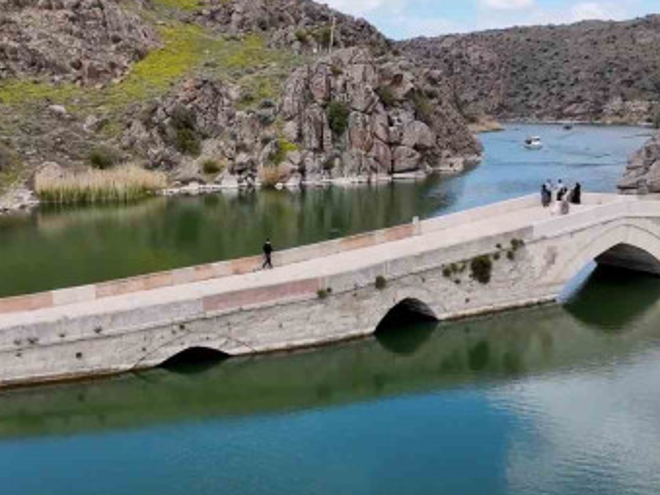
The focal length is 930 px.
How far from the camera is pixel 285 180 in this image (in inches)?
3100

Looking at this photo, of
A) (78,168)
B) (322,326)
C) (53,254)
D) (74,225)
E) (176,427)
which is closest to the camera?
(176,427)

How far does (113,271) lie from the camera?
44654mm

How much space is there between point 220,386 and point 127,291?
4886mm

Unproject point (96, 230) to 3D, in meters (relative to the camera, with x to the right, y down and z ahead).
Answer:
(-14.37, -1.01, 57.65)

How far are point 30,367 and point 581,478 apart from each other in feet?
52.8

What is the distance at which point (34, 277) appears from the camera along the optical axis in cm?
4386

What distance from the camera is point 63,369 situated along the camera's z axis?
28.1 meters

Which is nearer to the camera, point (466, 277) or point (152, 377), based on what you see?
point (152, 377)

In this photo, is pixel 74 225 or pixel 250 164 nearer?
pixel 74 225

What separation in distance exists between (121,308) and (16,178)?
1707 inches

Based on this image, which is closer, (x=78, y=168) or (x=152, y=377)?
(x=152, y=377)

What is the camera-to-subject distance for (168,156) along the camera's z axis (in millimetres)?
76136

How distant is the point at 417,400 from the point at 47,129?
53.7 metres

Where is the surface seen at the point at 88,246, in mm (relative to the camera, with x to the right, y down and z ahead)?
(-13486, -44, 52354)

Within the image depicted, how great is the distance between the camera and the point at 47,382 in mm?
28040

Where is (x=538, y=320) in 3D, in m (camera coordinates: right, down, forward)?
(7.96, 2.79, 35.30)

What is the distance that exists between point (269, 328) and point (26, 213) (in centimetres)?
3875

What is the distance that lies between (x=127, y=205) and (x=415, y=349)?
40448 millimetres

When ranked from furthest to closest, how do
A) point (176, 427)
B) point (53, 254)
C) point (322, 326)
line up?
point (53, 254)
point (322, 326)
point (176, 427)

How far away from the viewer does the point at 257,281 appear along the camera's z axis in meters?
32.1

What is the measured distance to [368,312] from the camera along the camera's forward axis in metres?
32.2

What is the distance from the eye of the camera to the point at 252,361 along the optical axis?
30.4 meters
